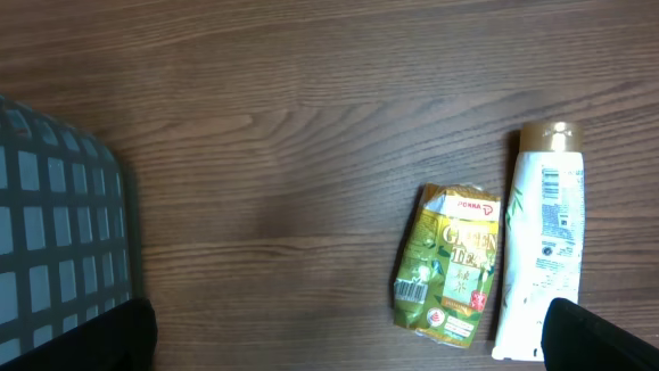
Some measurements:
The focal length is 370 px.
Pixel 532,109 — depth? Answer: 13.6 in
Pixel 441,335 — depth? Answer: 11.7 in
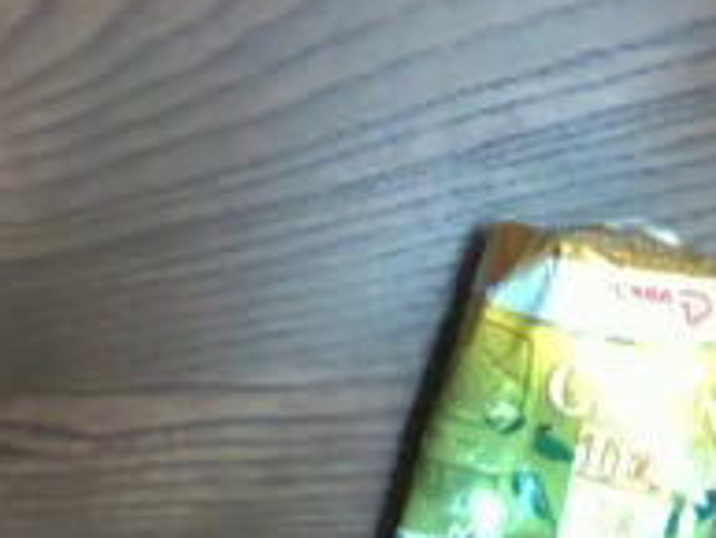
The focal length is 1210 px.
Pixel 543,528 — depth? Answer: 12.6 in
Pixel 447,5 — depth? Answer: 14.2 in
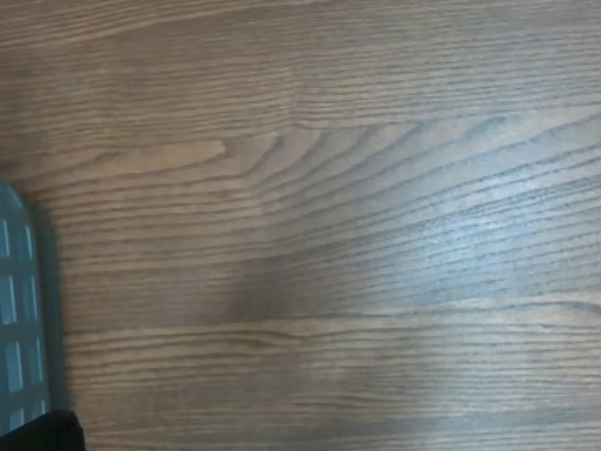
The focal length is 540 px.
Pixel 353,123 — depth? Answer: 14.3 in
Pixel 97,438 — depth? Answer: 14.6 in
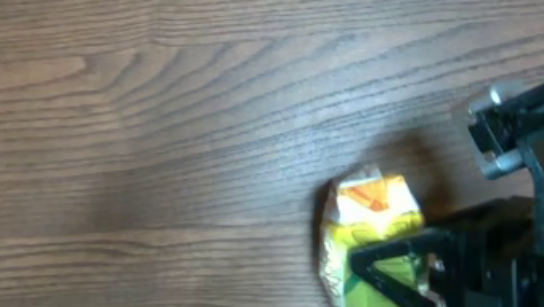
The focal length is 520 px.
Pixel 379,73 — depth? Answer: 14.4 in
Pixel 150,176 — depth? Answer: 13.8 in
